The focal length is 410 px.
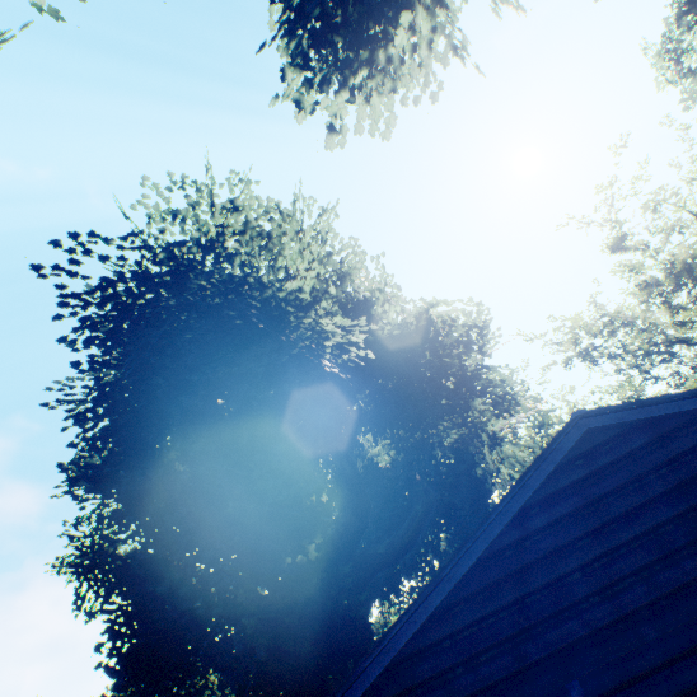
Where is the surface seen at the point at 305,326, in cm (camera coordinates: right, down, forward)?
(-129, -66, 1262)

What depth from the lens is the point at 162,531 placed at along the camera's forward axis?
69.7ft

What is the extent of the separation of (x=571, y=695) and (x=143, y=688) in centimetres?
2504

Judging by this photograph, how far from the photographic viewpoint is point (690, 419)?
4983 mm

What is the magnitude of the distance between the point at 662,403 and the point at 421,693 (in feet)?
14.5

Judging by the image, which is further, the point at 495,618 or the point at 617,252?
the point at 617,252

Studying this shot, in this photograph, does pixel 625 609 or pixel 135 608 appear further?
pixel 135 608

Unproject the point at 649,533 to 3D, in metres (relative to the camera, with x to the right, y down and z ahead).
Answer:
(3.49, 2.15, 4.49)

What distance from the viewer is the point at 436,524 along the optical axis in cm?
2187

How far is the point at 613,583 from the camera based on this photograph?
4358mm

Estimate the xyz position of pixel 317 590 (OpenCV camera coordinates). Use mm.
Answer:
(-1222, 9709, 15961)

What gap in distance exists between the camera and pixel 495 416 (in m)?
18.7

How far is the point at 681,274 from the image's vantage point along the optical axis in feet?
78.2

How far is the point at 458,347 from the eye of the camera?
1966 centimetres

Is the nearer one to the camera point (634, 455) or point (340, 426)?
point (634, 455)

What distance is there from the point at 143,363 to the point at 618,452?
56.2ft

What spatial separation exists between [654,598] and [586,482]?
133cm

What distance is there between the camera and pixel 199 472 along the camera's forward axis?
16411 millimetres

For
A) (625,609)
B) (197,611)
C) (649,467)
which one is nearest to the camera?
(625,609)

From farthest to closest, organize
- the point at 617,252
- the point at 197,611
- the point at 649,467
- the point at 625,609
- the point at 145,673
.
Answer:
the point at 617,252
the point at 197,611
the point at 145,673
the point at 649,467
the point at 625,609

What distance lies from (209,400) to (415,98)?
479 inches

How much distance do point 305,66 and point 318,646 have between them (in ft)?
62.9

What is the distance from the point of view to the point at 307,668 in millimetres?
15552
